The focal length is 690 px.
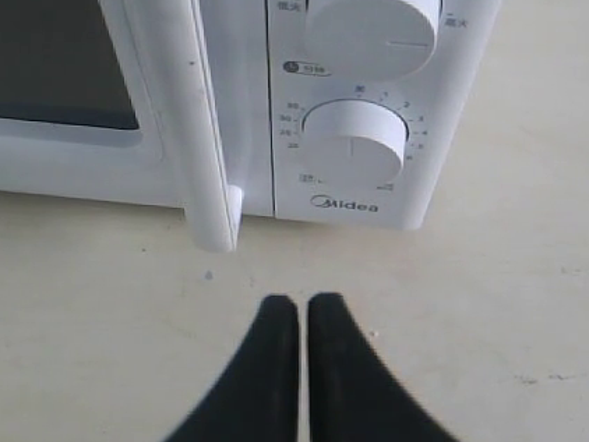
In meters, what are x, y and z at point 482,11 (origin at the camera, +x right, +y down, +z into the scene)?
(0.064, -0.072, 0.230)

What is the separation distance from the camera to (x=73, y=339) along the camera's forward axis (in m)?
0.378

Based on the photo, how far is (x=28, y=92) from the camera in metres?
0.333

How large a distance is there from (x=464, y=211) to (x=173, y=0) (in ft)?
0.872

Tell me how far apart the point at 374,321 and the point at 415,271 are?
0.128 feet

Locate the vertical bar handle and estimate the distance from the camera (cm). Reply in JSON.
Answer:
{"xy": [177, 63], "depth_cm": 22.1}

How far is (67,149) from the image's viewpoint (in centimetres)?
34.9

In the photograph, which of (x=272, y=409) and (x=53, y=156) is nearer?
(x=272, y=409)

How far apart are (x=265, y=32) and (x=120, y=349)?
0.202 meters

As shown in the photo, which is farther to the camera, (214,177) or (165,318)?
(165,318)

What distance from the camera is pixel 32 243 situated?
0.405m

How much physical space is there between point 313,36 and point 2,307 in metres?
0.253

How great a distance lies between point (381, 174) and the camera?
11.87 inches

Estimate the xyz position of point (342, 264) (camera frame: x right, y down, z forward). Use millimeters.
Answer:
(28, 25, 398)

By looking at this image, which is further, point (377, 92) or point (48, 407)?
point (48, 407)

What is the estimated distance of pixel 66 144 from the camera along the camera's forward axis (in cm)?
34.8

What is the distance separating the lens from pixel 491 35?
488 millimetres

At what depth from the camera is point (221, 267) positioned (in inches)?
15.64
